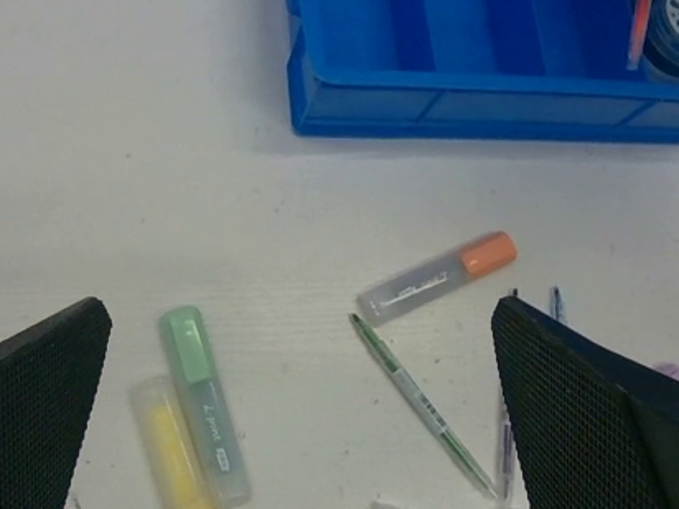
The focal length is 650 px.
Operator: How far would my fingertips travel in a straight line to get to the blue tray at pixel (455,12)?
Robot: 42.3 cm
Operator: What's the straight-line gap from fingertip to the thin green pen at pixel (414,397)?
Robot: 27.5 cm
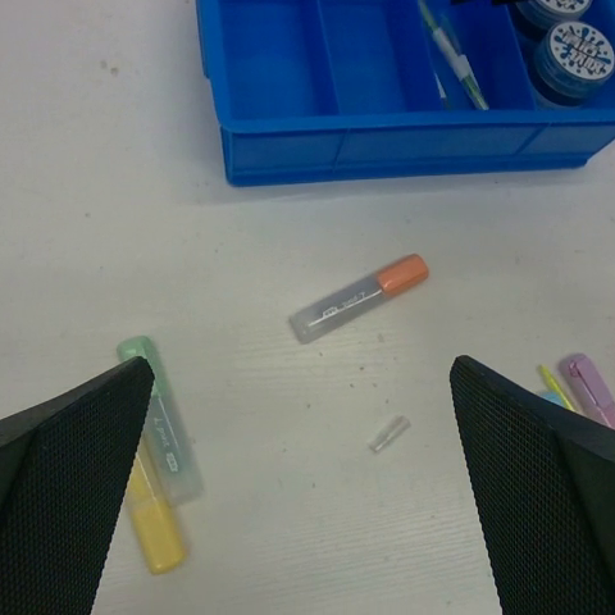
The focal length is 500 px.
Operator: How far would my fingertips travel in a straight line to get to the blue tray at pixel (324,89)?
Robot: 32.4 cm
